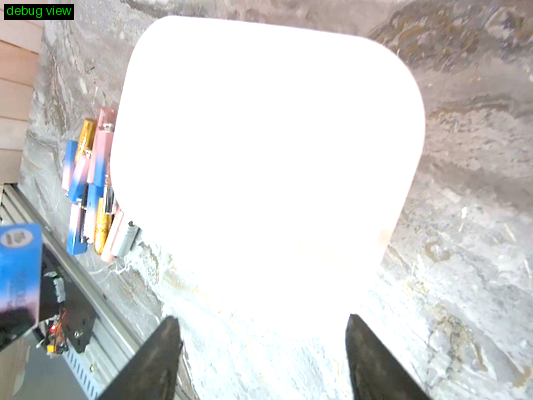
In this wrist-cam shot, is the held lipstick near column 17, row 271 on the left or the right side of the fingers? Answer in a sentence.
Horizontally, the held lipstick near column 17, row 271 is offset from the gripper to the left.
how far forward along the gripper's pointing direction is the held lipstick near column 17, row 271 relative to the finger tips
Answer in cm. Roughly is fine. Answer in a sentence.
Along where the gripper points, the separation between its tips and the held lipstick near column 17, row 271 is 4 cm.
